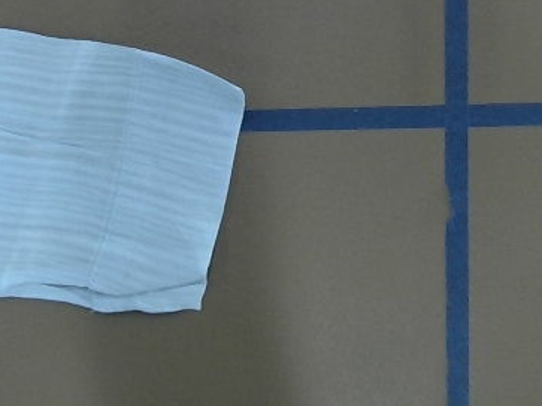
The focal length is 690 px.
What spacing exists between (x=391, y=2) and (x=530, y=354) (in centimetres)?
16.6

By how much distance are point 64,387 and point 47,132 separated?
0.119 meters

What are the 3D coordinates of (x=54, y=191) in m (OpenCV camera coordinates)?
(-0.099, -0.005, 0.313)

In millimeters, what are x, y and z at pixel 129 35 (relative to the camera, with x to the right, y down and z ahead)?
(-64, -76, 305)

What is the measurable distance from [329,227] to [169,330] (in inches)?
3.44

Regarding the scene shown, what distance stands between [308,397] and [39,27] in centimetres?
20.8

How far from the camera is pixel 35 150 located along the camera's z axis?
1.021ft

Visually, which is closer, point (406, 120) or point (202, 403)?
point (406, 120)

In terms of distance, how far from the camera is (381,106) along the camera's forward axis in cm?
30.2

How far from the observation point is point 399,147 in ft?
0.997

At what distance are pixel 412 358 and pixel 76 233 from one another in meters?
0.161

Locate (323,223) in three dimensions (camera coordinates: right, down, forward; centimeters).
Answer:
(2.3, 0.9, 31.0)

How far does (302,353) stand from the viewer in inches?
12.50

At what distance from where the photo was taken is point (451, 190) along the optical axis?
30.5cm

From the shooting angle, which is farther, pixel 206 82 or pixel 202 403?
pixel 202 403

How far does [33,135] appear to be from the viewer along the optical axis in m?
0.311

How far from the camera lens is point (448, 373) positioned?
31.5 centimetres

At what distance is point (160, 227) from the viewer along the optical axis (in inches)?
12.25

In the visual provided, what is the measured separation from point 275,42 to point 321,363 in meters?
0.146

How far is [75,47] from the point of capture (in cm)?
30.5
